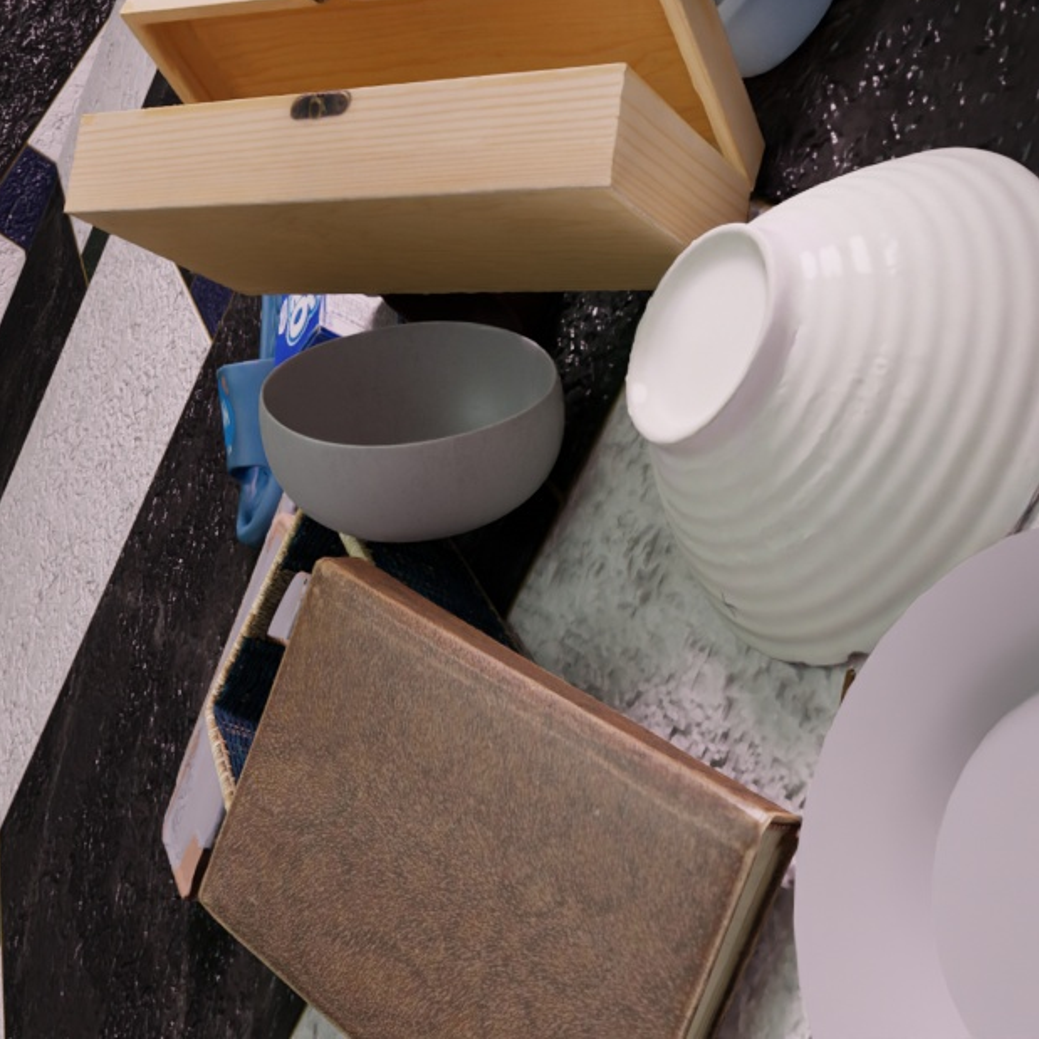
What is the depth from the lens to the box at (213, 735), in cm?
87.6
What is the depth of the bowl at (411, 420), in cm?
68.2
